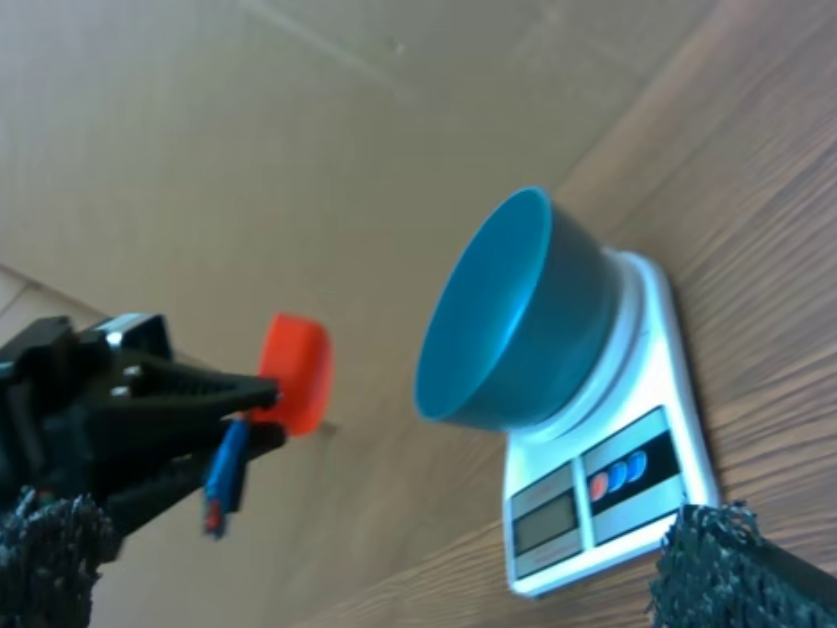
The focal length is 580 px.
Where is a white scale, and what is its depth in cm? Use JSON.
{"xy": [605, 466], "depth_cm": 32.2}
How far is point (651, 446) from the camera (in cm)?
29.6
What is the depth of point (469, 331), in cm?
46.5
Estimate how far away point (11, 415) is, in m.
0.210
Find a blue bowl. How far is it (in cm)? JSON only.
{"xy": [526, 306], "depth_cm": 30.8}
